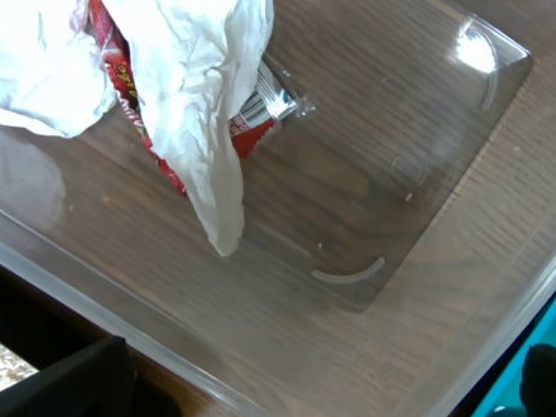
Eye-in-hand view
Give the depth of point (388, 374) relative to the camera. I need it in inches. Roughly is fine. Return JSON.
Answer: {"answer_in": 9}
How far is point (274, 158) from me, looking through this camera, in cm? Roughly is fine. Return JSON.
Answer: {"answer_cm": 22}
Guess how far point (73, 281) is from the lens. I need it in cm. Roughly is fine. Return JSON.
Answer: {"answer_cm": 25}
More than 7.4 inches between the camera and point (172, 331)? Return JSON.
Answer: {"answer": true}
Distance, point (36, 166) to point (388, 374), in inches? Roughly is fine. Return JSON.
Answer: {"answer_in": 9}
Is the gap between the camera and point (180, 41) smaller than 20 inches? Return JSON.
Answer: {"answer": true}
